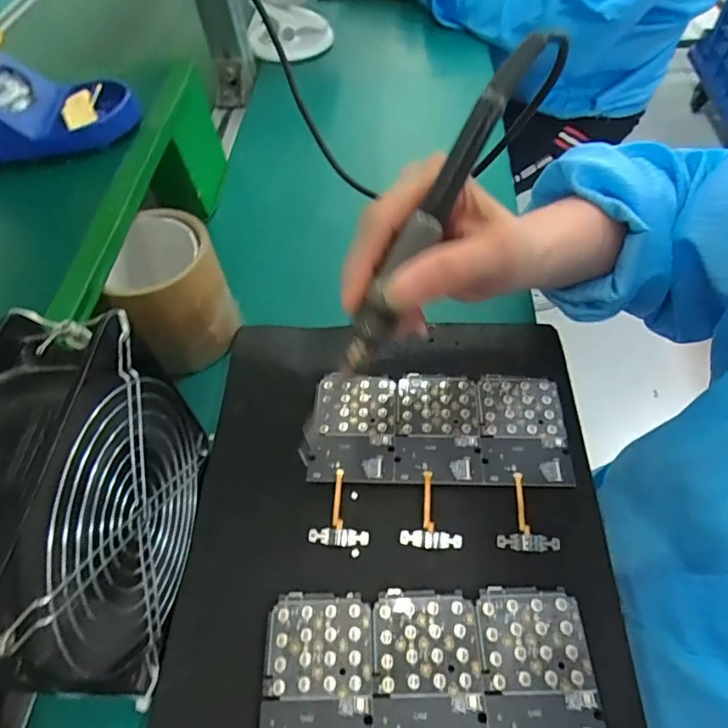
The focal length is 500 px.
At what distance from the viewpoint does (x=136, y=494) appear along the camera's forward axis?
0.245 m

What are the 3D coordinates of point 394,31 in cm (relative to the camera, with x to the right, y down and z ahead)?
(4.4, -46.7, 70.3)

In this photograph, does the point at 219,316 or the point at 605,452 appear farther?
the point at 605,452

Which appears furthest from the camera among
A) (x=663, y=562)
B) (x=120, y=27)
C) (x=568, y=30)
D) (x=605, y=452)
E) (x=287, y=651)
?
(x=605, y=452)

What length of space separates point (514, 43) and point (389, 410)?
0.535 meters

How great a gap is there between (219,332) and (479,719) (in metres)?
0.287

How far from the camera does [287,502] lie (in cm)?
31.0

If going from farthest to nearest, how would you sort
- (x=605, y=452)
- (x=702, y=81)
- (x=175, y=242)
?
(x=702, y=81)
(x=605, y=452)
(x=175, y=242)

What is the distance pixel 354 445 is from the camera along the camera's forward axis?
0.329m

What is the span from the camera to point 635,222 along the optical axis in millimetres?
301

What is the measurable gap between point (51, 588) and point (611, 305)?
0.335 m

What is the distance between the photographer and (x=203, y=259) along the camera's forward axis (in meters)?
0.337

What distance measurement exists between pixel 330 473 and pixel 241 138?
1.342 ft

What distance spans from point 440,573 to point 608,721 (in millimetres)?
101

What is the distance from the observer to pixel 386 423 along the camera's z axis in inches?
13.21

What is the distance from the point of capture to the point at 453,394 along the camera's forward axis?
34.5cm

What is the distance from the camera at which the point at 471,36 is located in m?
0.653

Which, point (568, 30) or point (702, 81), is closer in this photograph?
point (568, 30)

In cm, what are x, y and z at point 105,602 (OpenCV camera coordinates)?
(-11.4, 10.5, 22.0)

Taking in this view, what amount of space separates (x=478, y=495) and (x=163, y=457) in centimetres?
18.6

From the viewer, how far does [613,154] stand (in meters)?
0.323

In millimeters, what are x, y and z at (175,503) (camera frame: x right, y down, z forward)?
(-108, 80, 286)

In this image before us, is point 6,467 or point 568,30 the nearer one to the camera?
point 6,467
